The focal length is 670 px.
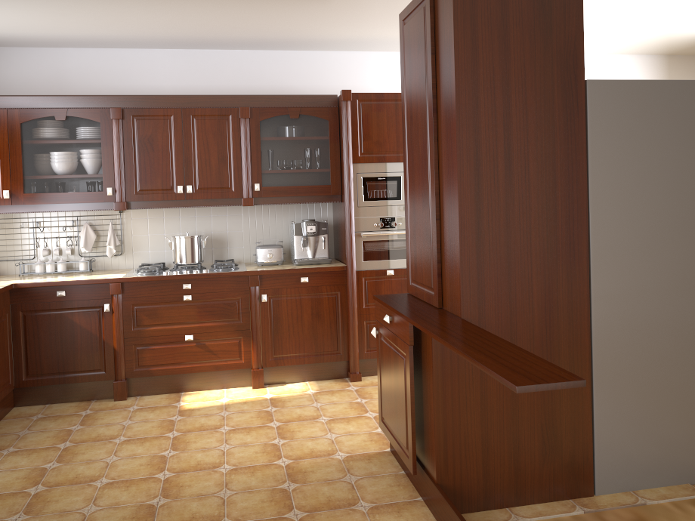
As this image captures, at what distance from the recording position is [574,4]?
2.66 meters

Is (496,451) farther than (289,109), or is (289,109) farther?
(289,109)

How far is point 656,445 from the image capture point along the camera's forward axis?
2.90 meters

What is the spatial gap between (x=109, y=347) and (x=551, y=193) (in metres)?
3.11

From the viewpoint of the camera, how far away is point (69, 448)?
3674 millimetres

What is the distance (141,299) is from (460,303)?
257 cm

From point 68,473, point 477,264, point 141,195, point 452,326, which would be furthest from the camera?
point 141,195

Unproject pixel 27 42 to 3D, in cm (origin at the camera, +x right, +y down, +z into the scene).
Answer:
(-224, -152, 462)

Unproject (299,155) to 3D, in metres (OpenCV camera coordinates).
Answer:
(-0.34, -0.75, 4.73)

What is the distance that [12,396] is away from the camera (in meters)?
4.41

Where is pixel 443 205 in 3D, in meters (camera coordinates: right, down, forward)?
(0.41, -0.23, 2.83)

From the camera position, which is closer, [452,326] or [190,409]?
[452,326]

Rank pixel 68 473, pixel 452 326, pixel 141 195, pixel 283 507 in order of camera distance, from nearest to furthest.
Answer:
pixel 452 326 < pixel 283 507 < pixel 68 473 < pixel 141 195

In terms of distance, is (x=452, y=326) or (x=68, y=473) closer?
(x=452, y=326)

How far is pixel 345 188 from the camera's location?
15.2 ft

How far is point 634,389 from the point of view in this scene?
286 cm

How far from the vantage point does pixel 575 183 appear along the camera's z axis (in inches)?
107

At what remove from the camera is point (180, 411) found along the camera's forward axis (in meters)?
4.22

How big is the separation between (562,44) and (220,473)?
2.48 m

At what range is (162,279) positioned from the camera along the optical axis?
4.47 m

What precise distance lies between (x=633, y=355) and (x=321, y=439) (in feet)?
5.47

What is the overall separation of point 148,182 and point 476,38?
273 centimetres

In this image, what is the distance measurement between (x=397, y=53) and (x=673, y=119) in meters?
2.85
